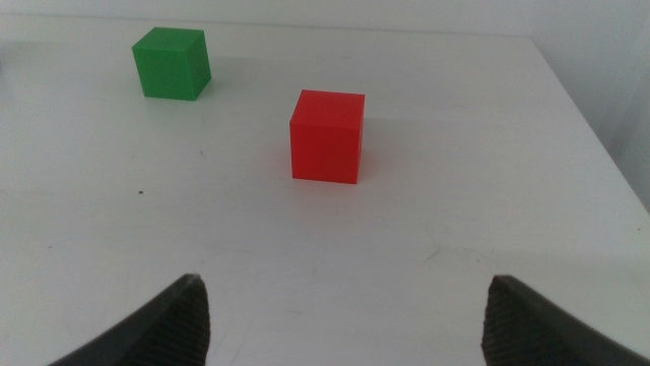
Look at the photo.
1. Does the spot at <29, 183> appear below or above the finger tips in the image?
above
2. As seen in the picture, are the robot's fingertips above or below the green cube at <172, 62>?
below
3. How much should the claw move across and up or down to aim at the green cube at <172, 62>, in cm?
left: 14.9, then up: 2.7
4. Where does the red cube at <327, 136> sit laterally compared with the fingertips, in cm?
left: 0.6
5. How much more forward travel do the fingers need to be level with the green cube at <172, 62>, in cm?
33.6
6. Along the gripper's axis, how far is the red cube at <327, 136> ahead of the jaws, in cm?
21.9
